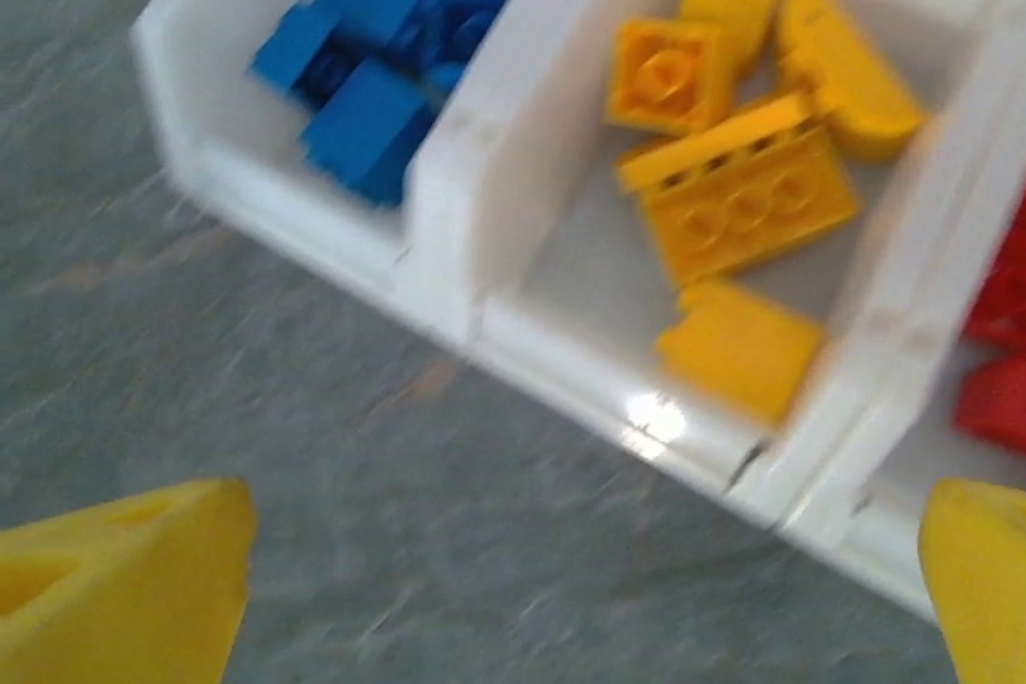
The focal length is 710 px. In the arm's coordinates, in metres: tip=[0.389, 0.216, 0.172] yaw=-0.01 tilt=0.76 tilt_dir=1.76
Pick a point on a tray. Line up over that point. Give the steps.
Tray: at (475, 163)
Spot straight below the gripper: (672, 478)
Gap right in the image ≈ -0.044 m
Gap up in the image ≈ 0.084 m
Image right, in the arm's axes = (cos(yaw), sin(yaw)) = (cos(-0.01), sin(-0.01)) = (1.000, -0.010)
Image up, in the arm's axes = (-sin(yaw), cos(yaw)) = (0.010, 1.000)
Move = gap right * image right + gap up * image up = -0.044 * (1.000, -0.010) + 0.084 * (0.010, 1.000) = (-0.043, 0.084) m
Target = tip + move = (0.389, 0.216) + (-0.043, 0.084) = (0.346, 0.300) m
Distance to move = sqrt((-0.043)^2 + 0.084^2) = 0.094 m
Lined up before moving (within 0.02 m)? 0.094 >= 0.02, so no
